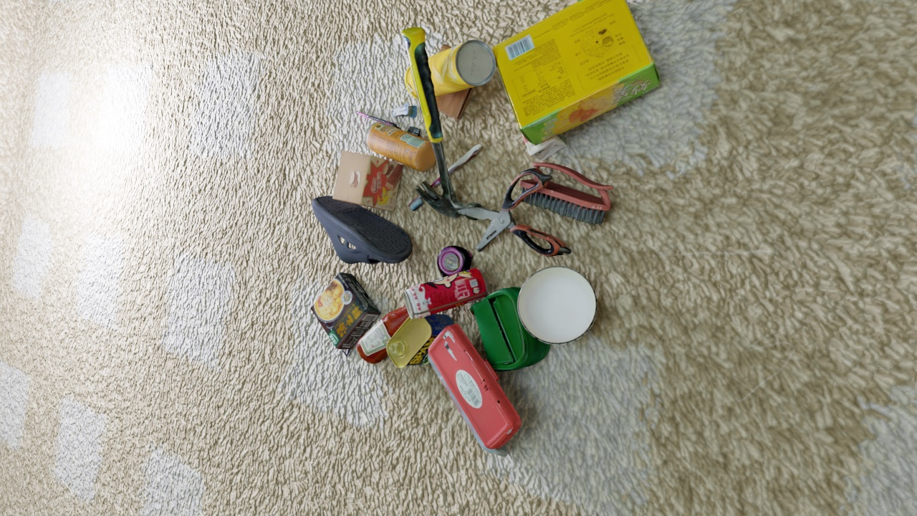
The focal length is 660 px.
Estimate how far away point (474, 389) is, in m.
1.010
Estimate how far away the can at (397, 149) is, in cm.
122.1
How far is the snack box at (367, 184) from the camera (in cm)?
123.8
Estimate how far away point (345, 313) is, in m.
1.258
